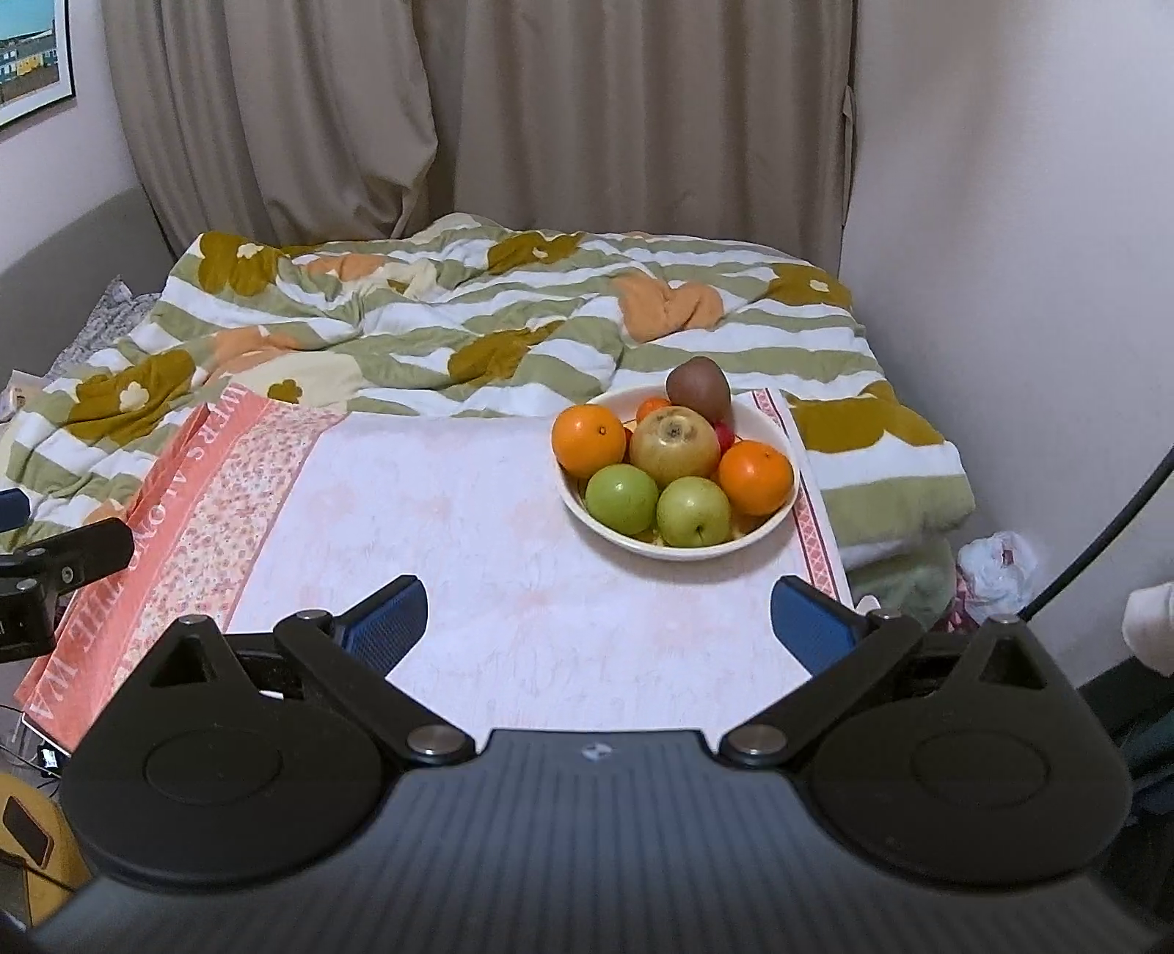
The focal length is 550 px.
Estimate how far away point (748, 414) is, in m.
0.481
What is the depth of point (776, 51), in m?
1.084
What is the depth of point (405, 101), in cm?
111.8
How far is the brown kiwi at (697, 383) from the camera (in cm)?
48.2
